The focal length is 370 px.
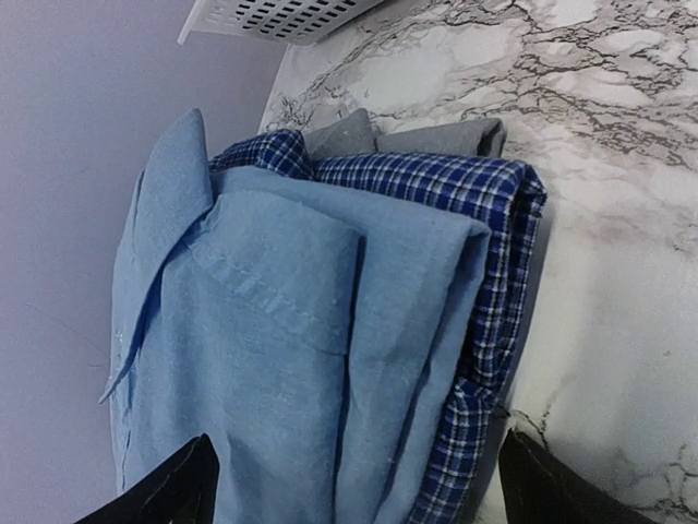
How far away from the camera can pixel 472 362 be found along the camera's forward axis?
0.09 metres

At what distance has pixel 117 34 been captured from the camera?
0.27 metres

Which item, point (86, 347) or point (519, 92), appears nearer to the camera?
point (519, 92)

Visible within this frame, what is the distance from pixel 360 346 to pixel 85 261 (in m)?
0.34

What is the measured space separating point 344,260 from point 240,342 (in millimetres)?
36

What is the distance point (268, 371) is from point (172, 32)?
0.41 meters

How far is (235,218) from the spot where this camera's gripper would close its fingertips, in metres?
0.07

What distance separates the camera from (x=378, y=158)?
10.8cm

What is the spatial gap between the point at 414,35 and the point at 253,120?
241 mm

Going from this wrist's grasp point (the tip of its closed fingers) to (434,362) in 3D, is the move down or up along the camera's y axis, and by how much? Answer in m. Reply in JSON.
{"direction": "up", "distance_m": 0.032}

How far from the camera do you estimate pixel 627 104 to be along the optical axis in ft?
0.27

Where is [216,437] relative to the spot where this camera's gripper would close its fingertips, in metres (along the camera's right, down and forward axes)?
(-0.043, -0.002, 0.005)

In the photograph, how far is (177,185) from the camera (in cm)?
12.0

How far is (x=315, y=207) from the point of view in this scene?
0.09 metres

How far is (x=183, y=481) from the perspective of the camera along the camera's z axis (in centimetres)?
7.3

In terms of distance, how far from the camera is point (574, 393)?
0.279 feet

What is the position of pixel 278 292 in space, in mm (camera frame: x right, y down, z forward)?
(-18, 5, 83)

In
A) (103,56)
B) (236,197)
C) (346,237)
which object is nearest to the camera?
(346,237)

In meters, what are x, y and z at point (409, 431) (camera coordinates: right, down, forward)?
(0.013, 0.039, 0.082)

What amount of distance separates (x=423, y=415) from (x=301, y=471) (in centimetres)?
3.4

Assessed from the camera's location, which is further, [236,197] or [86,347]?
[86,347]

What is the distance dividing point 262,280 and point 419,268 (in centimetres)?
3.8

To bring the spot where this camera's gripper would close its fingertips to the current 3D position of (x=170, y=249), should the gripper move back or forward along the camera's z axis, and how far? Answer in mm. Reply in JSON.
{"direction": "forward", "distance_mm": 20}

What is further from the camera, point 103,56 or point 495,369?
point 103,56

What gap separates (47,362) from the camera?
26.9 centimetres

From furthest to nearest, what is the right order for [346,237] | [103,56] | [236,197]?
1. [103,56]
2. [236,197]
3. [346,237]

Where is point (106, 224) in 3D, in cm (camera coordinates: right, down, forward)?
(-24.2, -4.3, 29.9)
